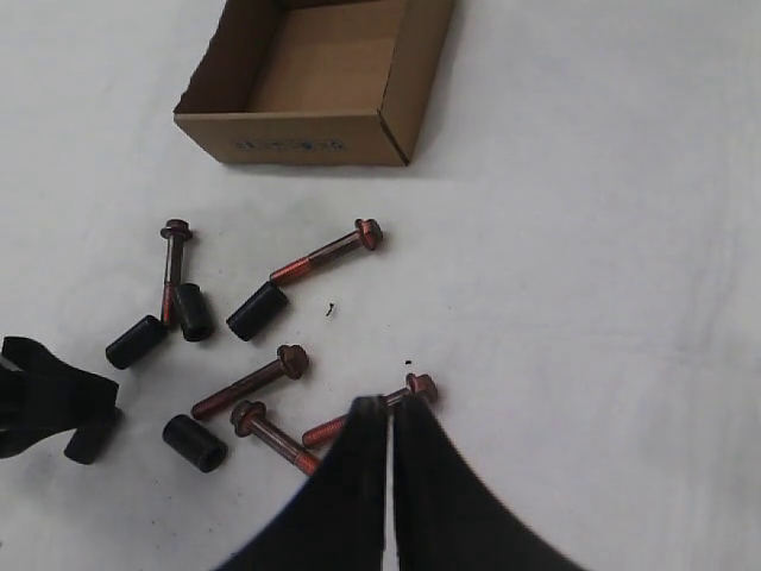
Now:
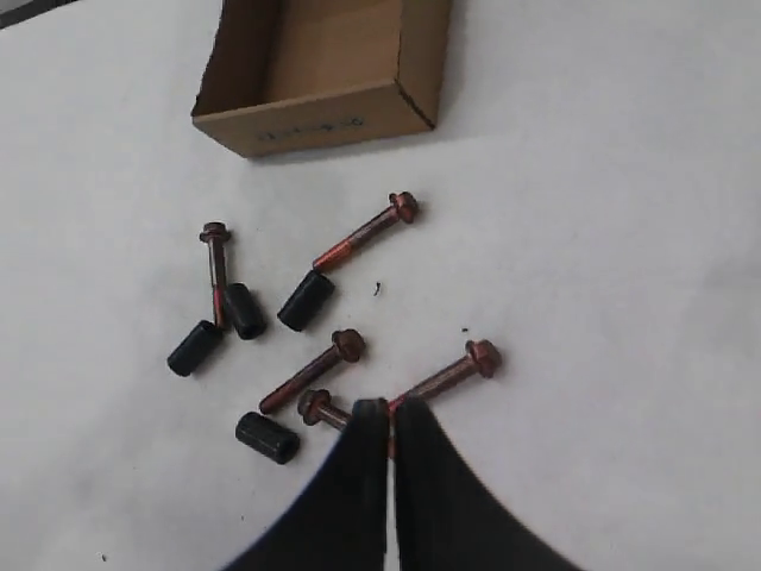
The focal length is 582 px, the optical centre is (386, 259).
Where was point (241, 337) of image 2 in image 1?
[186, 338]
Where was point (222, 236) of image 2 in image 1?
[184, 234]
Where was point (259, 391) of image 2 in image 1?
[194, 395]
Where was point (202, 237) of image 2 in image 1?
[163, 232]
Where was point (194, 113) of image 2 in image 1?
[177, 110]
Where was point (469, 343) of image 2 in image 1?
[409, 375]
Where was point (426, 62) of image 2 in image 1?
[410, 101]
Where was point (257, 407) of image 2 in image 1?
[189, 411]
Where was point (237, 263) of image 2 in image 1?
[194, 264]
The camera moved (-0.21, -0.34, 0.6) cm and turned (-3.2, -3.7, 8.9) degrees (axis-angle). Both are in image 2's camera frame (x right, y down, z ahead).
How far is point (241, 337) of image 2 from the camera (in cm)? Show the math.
Same point in image 1: (186, 338)
Lens distortion: small
Without the rotation = (186, 338) rotated by (3.2, 3.7, -8.9) degrees = (240, 330)
Shift in y = 330 − 337 = -7 px, too small to triangulate
Depth ≈ 34.7 cm
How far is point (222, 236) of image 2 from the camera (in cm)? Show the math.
Same point in image 1: (184, 234)
Lens distortion: small
Without the rotation = (184, 234) rotated by (3.2, 3.7, -8.9) degrees = (221, 230)
Shift in y = 230 − 236 = -6 px, too small to triangulate
Depth ≈ 38.8 cm
